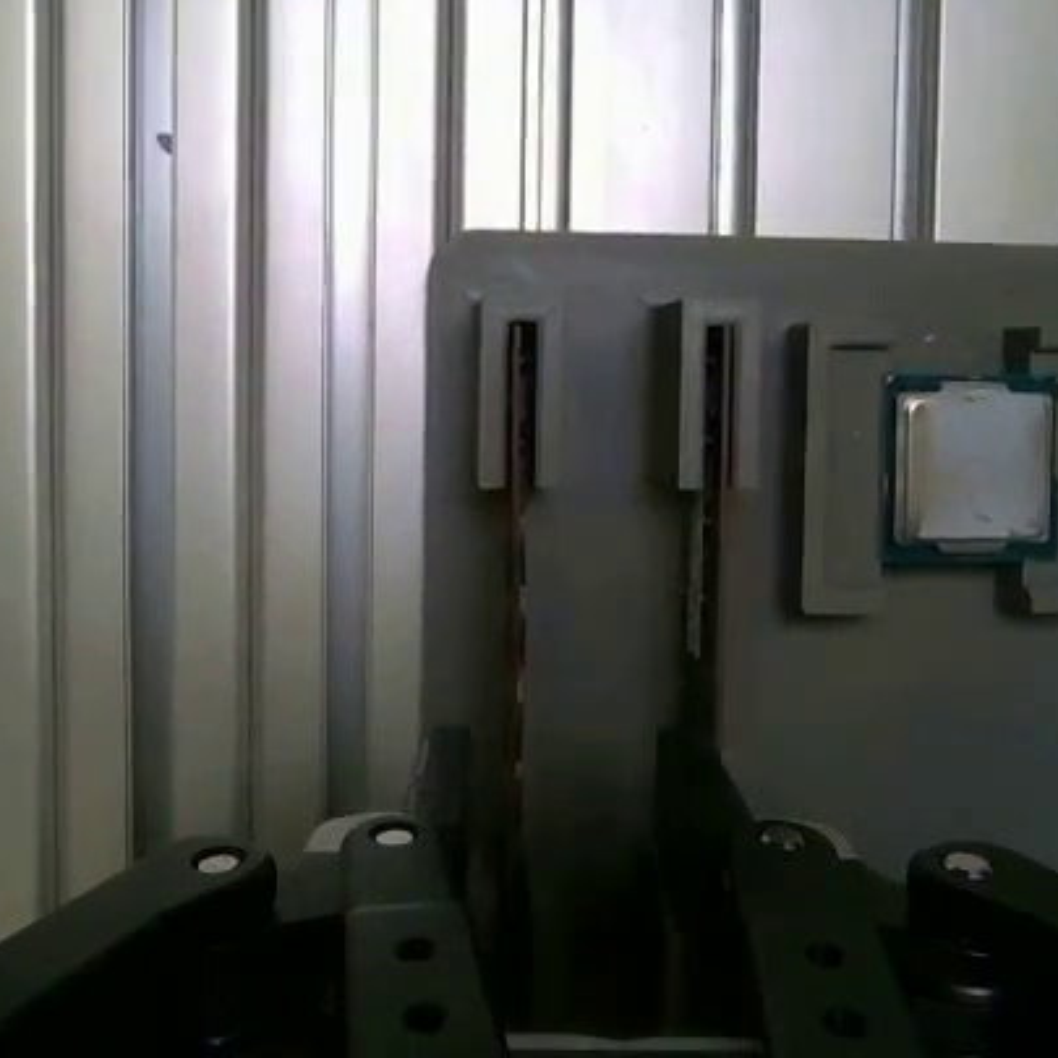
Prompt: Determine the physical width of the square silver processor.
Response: Approximately 3.2 centimetres.

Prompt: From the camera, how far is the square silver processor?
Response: Approximately 20.1 centimetres.

